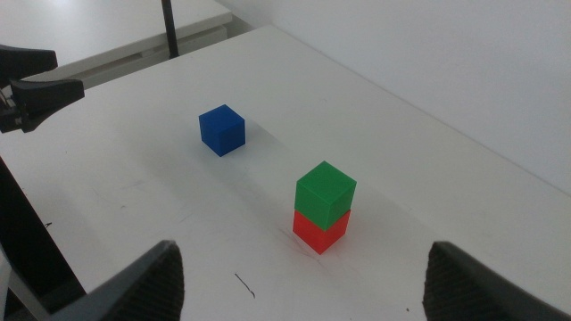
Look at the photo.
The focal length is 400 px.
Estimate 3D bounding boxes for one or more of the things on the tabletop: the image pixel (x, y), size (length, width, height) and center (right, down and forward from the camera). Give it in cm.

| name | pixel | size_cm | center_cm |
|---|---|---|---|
| red cube | [319, 240] | [6.8, 3.3, 4.8] | [4.5, 9.4, 51.2] |
| blue cube | [222, 129] | [5.3, 5.1, 5.5] | [-9.7, -3.9, 62.2] |

